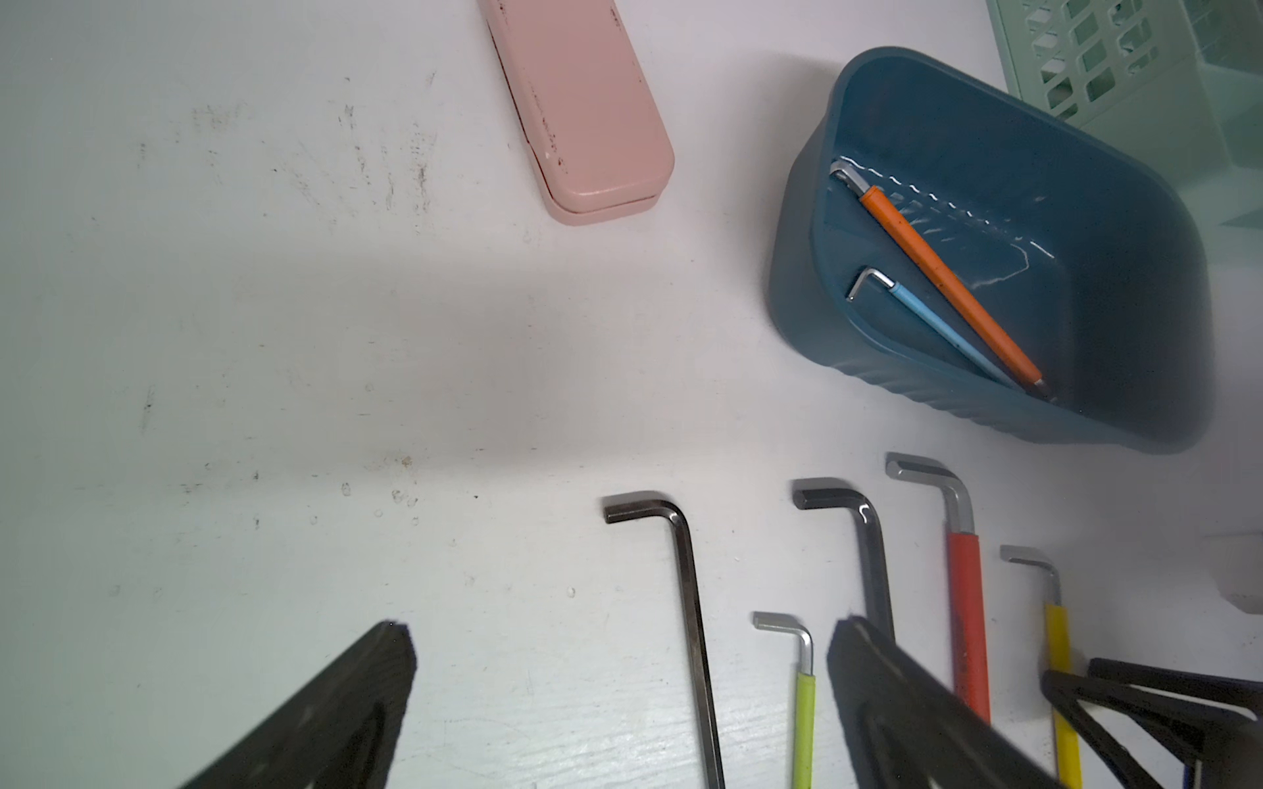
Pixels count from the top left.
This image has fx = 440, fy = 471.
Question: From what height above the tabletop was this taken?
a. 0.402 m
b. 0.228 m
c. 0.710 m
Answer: b

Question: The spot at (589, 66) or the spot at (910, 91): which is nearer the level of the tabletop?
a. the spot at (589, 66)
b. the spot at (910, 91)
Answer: a

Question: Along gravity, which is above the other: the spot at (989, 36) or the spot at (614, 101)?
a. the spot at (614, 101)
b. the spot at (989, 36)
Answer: a

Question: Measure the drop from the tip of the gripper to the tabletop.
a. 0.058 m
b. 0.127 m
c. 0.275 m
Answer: b

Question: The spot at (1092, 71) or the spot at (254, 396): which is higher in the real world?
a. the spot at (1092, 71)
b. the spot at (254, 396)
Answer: a

